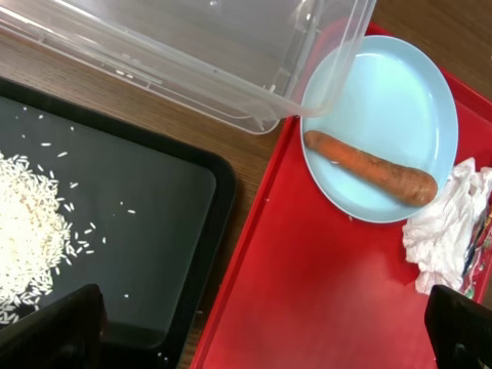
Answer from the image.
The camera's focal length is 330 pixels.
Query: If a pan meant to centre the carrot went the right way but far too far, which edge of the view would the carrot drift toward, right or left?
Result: Left.
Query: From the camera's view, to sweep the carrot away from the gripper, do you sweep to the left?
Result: No.
